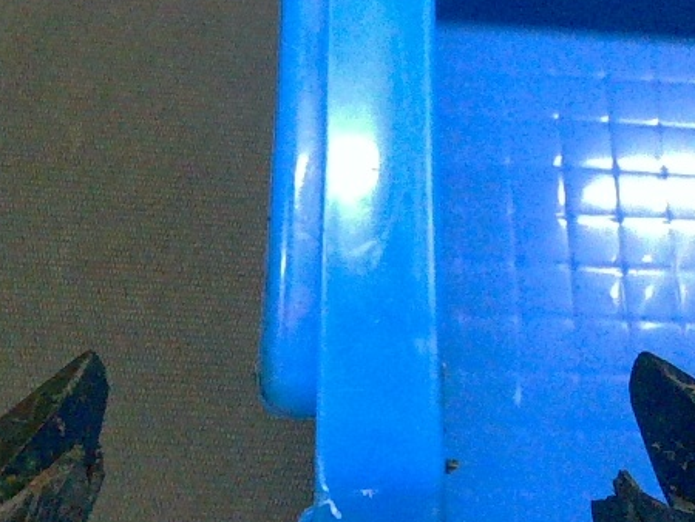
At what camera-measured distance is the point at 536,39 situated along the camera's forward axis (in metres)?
0.269

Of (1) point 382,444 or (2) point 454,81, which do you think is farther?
(2) point 454,81

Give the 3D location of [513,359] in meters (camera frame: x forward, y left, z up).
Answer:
(0.235, -0.061, -0.036)

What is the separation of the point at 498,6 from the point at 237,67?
0.114 m

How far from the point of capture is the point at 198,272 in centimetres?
23.1

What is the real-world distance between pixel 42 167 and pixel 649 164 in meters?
0.243

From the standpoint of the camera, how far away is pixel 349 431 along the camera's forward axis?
0.074 m

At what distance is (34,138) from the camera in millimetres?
238

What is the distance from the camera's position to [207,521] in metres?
0.211

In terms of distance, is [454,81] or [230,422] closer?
[230,422]

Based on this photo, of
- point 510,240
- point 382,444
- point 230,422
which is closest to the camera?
point 382,444

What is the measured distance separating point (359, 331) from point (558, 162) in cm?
20.5

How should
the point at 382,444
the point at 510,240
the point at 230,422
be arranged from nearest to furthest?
the point at 382,444 → the point at 230,422 → the point at 510,240

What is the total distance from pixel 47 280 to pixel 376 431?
0.190 meters

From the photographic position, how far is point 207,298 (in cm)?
22.9

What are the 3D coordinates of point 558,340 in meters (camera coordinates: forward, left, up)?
(0.239, -0.078, -0.030)

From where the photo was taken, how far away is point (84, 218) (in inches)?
9.16

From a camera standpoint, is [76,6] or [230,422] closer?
[230,422]

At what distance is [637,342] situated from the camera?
24.2 centimetres

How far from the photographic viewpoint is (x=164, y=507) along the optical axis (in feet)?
0.691

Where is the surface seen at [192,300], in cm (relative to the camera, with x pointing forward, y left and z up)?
(22.8, 5.7, -1.4)

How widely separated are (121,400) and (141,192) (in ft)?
0.256

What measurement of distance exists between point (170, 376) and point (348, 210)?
0.530 ft
